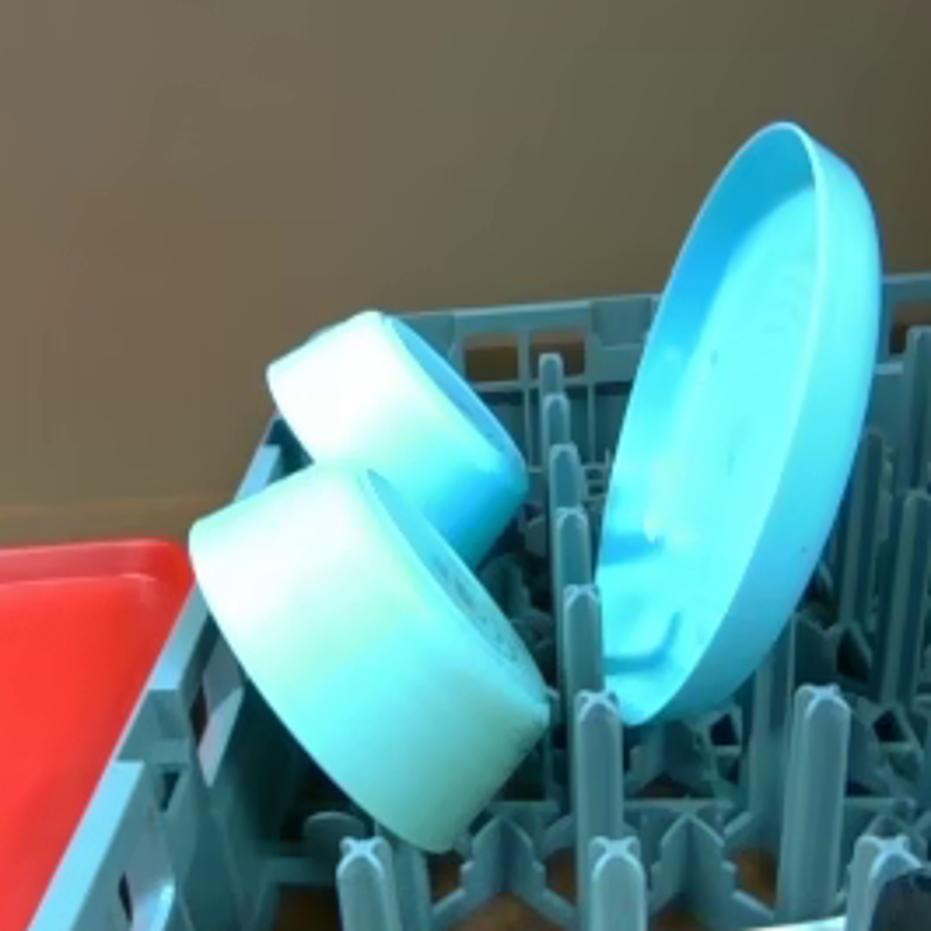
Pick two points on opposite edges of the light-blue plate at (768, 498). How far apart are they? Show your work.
Physical size ≈ 15.9 cm
Edges: (658, 720), (822, 148)
Apparent size = √((822 - 658)² + (720 - 148)²) = 595 px
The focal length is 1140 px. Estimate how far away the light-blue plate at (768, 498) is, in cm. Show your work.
Depth = focal length · physical size / apparent size = 1140 · 15.9 / 595 = 30.5 cm
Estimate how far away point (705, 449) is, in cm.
40.7
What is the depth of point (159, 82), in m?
0.556
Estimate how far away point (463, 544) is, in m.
0.436
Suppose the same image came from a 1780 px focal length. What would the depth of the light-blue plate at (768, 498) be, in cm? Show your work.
Depth = focal length · physical size / apparent size = 1780 · 15.9 / 595 = 47.6 cm
